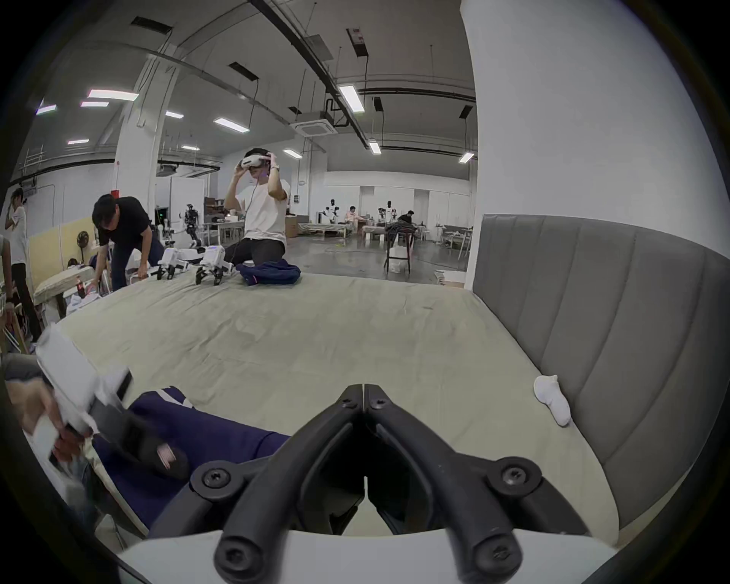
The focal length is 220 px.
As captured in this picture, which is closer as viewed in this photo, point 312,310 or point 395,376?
point 395,376

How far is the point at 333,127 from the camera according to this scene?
4.743m

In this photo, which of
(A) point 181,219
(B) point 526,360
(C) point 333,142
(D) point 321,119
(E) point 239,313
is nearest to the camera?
(B) point 526,360

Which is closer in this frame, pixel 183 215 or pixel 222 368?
pixel 222 368

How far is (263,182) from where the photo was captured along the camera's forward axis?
4.543 ft

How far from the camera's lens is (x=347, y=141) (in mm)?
7823

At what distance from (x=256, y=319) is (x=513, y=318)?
2.636ft

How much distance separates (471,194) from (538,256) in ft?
30.625

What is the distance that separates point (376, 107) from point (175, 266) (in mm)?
8731

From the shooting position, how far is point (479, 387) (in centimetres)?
38.2

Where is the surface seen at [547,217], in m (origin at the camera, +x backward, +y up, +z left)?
(-0.422, 0.203, -0.492)

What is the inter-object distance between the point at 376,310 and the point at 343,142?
9712 millimetres

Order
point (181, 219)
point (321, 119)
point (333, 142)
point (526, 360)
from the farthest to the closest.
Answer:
point (333, 142)
point (321, 119)
point (181, 219)
point (526, 360)

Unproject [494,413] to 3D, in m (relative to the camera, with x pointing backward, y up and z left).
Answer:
(-0.310, -0.222, -0.237)

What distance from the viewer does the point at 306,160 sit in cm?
831.2

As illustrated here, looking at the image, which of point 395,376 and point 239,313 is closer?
point 395,376

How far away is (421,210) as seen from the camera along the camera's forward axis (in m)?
8.337

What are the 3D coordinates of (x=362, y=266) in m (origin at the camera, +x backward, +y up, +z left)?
(-3.585, 0.432, 0.045)

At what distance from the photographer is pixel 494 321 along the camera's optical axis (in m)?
0.679

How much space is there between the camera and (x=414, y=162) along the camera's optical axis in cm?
775.5

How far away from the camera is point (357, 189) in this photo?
27.514 ft

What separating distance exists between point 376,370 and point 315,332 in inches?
8.31

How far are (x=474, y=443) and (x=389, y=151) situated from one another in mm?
9703
